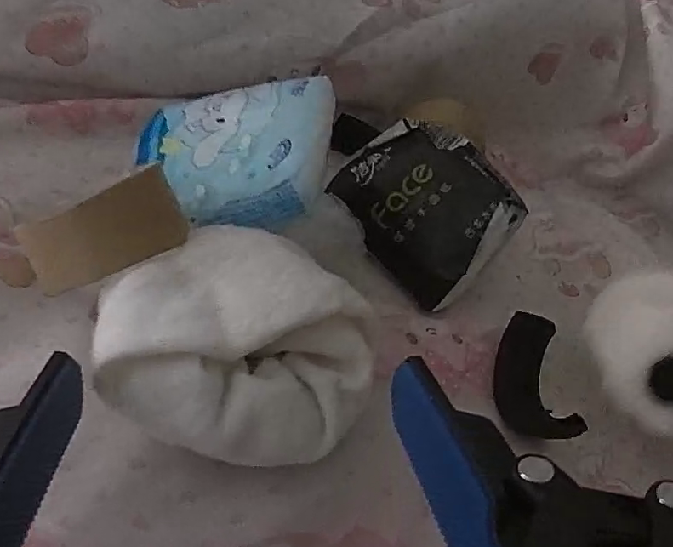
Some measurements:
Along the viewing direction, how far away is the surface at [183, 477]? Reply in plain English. The range from the camera to the surface at [183, 477] is 12.2 cm.
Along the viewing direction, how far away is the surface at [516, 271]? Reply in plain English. The range from the camera to the surface at [516, 271] is 23.8 cm.
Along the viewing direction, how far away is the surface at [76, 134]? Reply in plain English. The range from the camera to the surface at [76, 134] is 19.4 cm.
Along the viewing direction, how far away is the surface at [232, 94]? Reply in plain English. The range from the camera to the surface at [232, 94] is 18.1 cm.
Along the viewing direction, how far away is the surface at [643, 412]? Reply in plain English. The range from the camera to the surface at [643, 412] is 15.7 cm.
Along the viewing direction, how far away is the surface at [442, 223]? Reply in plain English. The range from the camera to the surface at [442, 223] is 19.5 cm.
